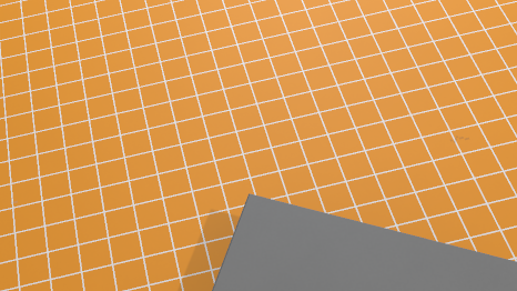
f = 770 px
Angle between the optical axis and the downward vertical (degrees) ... 36°
